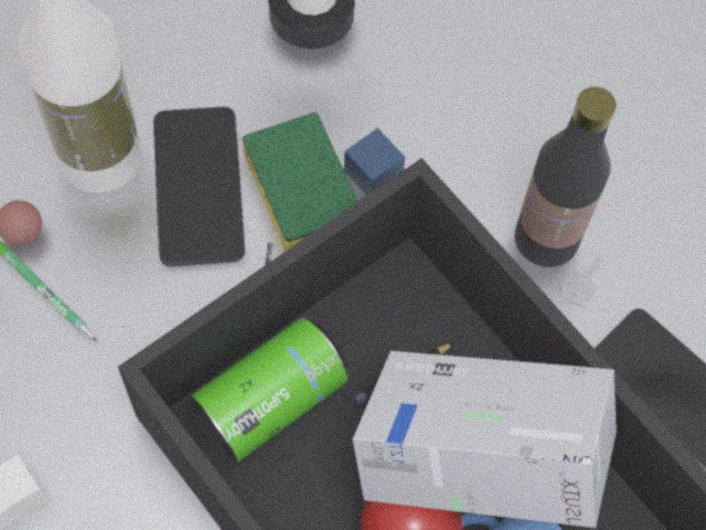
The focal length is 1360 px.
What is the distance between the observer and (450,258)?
1163mm

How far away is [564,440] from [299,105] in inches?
18.27

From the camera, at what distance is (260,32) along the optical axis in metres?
1.306

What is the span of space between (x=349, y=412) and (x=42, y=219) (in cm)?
32.8

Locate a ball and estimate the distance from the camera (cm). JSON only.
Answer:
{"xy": [19, 222], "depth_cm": 117.3}

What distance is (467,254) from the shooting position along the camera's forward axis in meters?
1.125

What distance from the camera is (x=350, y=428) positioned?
1.141 m

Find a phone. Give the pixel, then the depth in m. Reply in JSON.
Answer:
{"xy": [682, 390], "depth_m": 1.158}

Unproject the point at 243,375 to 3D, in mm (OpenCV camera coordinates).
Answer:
(-88, 89, 1090)

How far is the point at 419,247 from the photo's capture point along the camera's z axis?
121.2 cm

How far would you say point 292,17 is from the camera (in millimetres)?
1273

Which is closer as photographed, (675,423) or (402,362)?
(402,362)

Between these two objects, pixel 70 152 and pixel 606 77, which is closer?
pixel 70 152

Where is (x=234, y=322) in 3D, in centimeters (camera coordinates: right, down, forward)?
(-9.5, 4.7, 109.1)

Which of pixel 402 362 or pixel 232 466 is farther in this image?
pixel 232 466

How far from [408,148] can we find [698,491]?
42.4 centimetres

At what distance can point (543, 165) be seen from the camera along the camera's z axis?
108.9cm

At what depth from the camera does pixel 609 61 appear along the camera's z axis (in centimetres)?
130.5

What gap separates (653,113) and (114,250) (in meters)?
0.519
